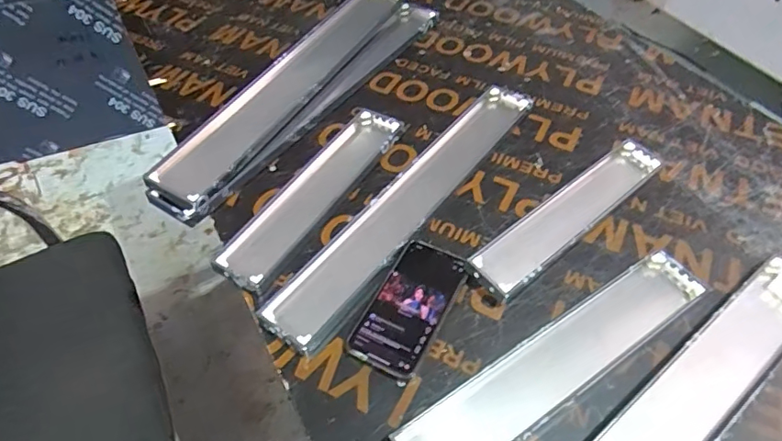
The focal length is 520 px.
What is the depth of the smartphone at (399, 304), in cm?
54.8
